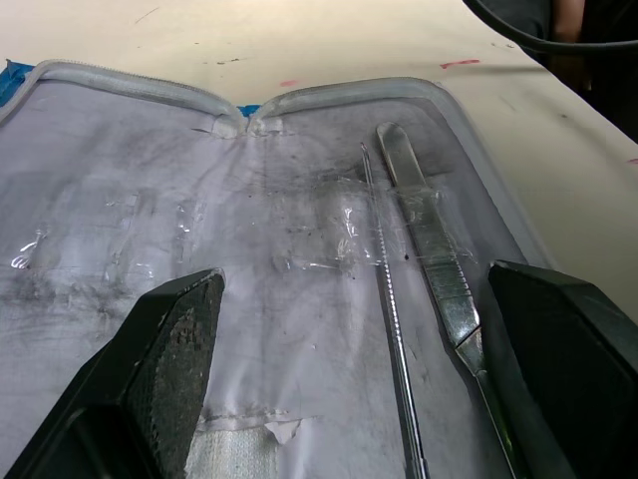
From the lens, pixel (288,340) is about 0.090 m away.
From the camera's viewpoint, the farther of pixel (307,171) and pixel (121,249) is pixel (307,171).
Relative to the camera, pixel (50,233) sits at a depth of 0.107 m.
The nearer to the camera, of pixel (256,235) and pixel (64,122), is pixel (256,235).
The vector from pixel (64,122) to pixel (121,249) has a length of 0.065 m.
